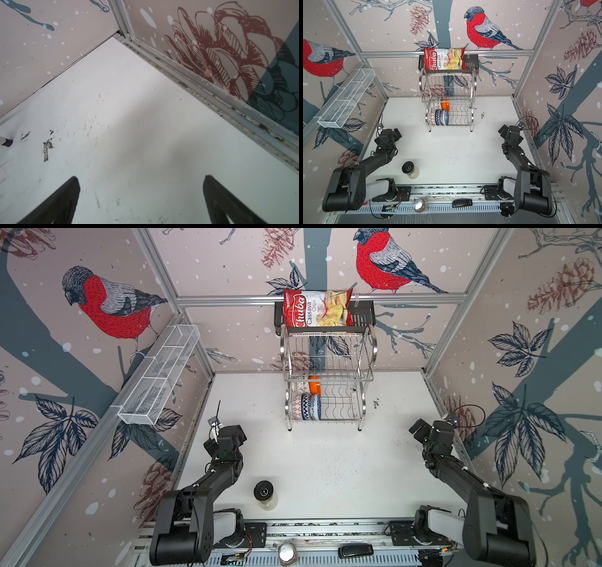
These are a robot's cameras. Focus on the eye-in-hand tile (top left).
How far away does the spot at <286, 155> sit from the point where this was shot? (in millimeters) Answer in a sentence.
The estimated depth of the spot at <286, 155> from the camera is 174mm.
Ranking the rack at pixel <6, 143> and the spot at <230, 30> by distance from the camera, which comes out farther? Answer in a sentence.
As for the rack at pixel <6, 143> and the spot at <230, 30>, the farther away is the rack at pixel <6, 143>.
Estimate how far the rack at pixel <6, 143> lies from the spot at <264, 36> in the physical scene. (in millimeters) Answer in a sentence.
The segment joining the spot at <264, 36> and the rack at pixel <6, 143> has a length of 514mm.
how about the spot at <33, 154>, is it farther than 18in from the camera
no
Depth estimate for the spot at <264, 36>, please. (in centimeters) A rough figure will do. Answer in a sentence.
The camera sees the spot at <264, 36> at a depth of 16cm.
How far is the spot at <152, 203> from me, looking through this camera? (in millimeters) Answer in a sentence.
The spot at <152, 203> lies at roughly 169mm from the camera.
